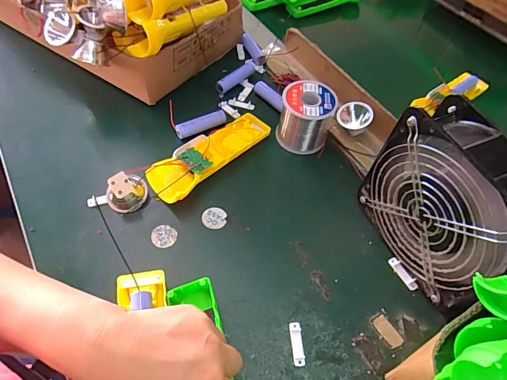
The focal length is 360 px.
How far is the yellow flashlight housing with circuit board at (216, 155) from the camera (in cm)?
43.4
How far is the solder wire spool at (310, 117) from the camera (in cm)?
46.0
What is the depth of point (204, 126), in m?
0.463
